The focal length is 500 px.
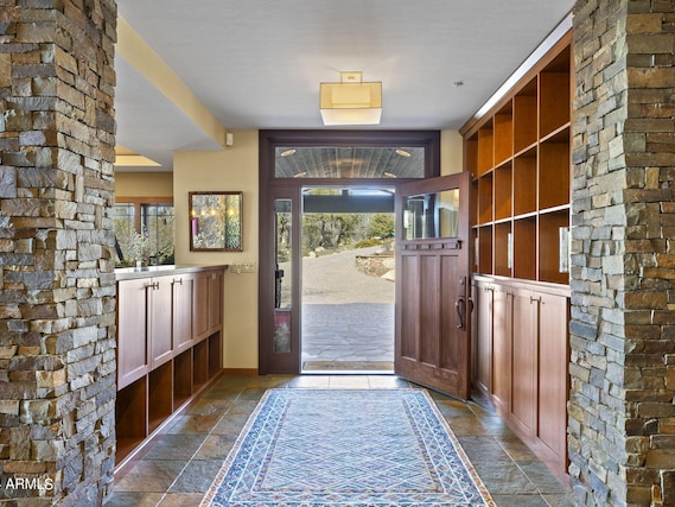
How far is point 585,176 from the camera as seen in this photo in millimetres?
2317

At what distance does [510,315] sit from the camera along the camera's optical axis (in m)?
3.55

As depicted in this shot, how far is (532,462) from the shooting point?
9.71ft

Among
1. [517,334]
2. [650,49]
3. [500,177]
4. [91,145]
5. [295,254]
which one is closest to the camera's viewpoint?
[650,49]

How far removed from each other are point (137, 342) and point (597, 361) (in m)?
2.49

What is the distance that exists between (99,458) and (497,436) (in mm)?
2454

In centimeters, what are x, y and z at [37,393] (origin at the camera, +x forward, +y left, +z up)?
(200, 118, -55)

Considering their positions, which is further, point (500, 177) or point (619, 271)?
point (500, 177)

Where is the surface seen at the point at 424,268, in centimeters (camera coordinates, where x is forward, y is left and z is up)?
(477, -83, -15)

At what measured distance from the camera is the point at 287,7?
8.66 ft

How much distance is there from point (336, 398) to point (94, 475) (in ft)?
7.48

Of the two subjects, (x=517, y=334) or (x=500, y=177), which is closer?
(x=517, y=334)

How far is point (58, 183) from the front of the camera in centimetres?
203

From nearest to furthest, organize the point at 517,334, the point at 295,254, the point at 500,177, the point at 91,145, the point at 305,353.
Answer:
1. the point at 91,145
2. the point at 517,334
3. the point at 500,177
4. the point at 295,254
5. the point at 305,353

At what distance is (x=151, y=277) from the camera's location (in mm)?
3214

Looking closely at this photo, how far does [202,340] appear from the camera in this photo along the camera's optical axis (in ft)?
14.8

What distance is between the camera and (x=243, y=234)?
5236mm

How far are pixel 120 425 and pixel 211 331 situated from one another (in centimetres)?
160

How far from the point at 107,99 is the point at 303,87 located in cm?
169

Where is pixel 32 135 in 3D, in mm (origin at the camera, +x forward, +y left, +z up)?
(2008, 1202, 463)

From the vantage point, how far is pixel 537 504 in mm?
2465

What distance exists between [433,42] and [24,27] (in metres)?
2.14

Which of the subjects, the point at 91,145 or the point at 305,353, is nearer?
the point at 91,145
